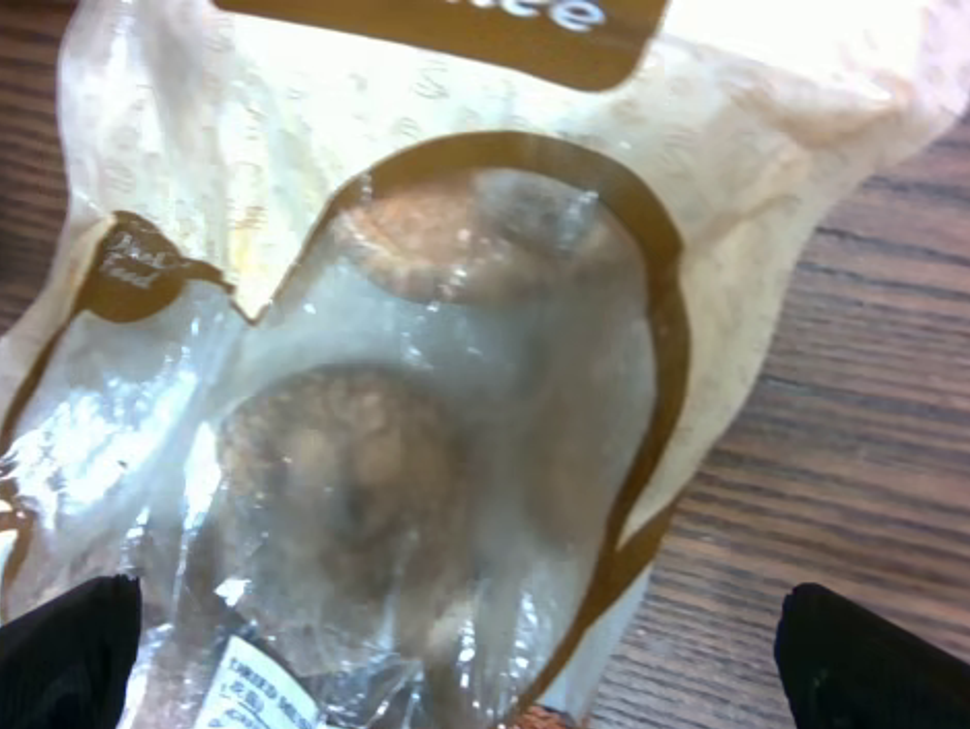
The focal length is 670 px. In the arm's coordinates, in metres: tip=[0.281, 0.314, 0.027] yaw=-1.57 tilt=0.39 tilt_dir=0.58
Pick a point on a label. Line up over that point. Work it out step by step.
Label: at (256, 711)
Going straight down, the gripper lands at: (490, 551)
Offset right in the picture ≈ -0.040 m
Offset up in the picture ≈ -0.030 m
Picture right, in the arm's axes = (cos(yaw), sin(yaw)) = (cos(-1.57), sin(-1.57)) = (0.001, -1.000)
Picture up, in the arm's axes = (-sin(yaw), cos(yaw)) = (1.000, 0.001)
Move = offset right × picture right + offset up × picture up = -0.040 × (0.001, -1.000) + (-0.030) × (1.000, 0.001) = (-0.030, 0.040) m
Target = tip + move = (0.281, 0.314) + (-0.030, 0.040) = (0.251, 0.354) m
Distance to move = √((-0.030)² + 0.040²) = 0.050 m
Lined up to begin with (within 0.02 m)? 0.050 ≥ 0.02, so no
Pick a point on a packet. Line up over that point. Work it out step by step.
Packet: at (353, 399)
Going straight down, the gripper lands at: (490, 551)
Offset right in the picture ≈ -0.024 m
Offset up in the picture ≈ 0.026 m
Picture right, in the arm's axes = (cos(yaw), sin(yaw)) = (cos(-1.57), sin(-1.57)) = (0.001, -1.000)
Picture up, in the arm's axes = (-sin(yaw), cos(yaw)) = (1.000, 0.001)
Move = offset right × picture right + offset up × picture up = -0.024 × (0.001, -1.000) + 0.026 × (1.000, 0.001) = (0.026, 0.024) m
Target = tip + move = (0.281, 0.314) + (0.026, 0.024) = (0.307, 0.338) m
Distance to move = √(0.026² + 0.024²) = 0.035 m
Lined up to begin with (within 0.02 m)? 0.035 ≥ 0.02, so no
